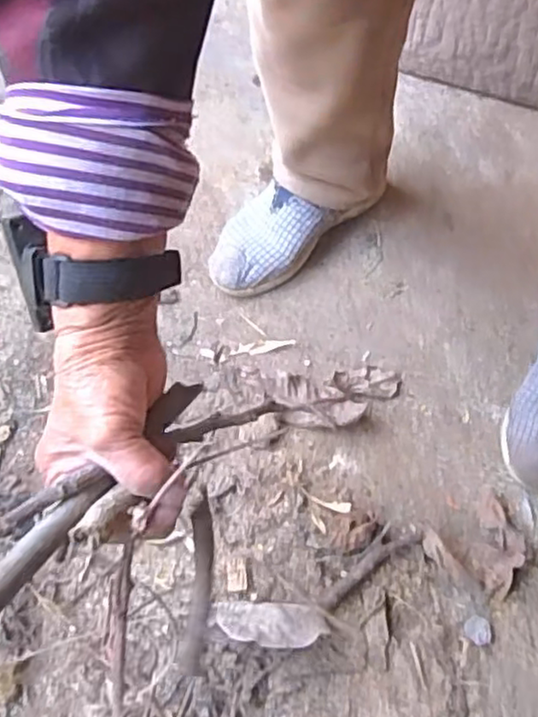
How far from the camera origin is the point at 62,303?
0.363 metres

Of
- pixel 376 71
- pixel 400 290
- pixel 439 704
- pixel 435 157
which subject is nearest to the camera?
pixel 439 704

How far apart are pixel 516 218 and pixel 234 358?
365 millimetres

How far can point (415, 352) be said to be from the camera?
26.49 inches

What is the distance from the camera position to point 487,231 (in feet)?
2.461

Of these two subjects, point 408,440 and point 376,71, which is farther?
point 408,440

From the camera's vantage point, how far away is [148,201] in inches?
13.94

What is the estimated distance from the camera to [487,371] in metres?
0.659

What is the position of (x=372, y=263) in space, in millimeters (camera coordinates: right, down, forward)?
(114, -104, 729)

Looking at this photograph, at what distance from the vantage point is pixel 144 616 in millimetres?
542

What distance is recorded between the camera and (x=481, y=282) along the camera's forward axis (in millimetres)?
714

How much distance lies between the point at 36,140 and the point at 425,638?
0.443 m

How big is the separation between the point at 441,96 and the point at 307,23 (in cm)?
41.0

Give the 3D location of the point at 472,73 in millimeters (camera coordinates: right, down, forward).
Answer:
(260, -363, 841)

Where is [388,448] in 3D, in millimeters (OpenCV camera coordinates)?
(111, 83, 624)

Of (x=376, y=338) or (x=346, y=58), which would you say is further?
(x=376, y=338)

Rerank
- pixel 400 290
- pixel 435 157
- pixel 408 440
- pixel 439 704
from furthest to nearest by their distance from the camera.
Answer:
pixel 435 157, pixel 400 290, pixel 408 440, pixel 439 704

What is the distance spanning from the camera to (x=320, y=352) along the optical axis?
67.1cm

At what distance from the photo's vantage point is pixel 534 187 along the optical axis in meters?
0.777

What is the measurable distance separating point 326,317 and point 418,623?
0.303 metres

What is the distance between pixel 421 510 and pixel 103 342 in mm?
344

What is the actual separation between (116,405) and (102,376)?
1.8 cm

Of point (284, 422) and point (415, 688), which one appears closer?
point (415, 688)
